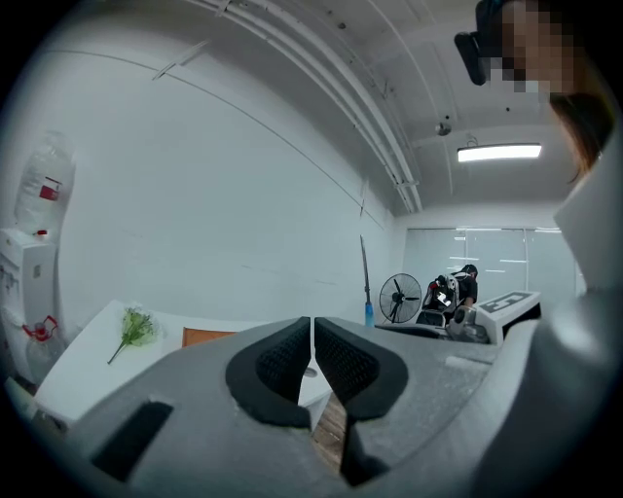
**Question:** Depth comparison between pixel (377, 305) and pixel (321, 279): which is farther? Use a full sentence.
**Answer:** Between pixel (377, 305) and pixel (321, 279), the one lying at greater depth is pixel (377, 305).

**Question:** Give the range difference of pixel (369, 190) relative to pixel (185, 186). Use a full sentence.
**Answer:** Measured from the camera, pixel (369, 190) sits behind pixel (185, 186) by 1.47 m.

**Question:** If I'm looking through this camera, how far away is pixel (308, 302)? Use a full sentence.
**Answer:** Seen from the camera, pixel (308, 302) lies at a depth of 1.34 m.

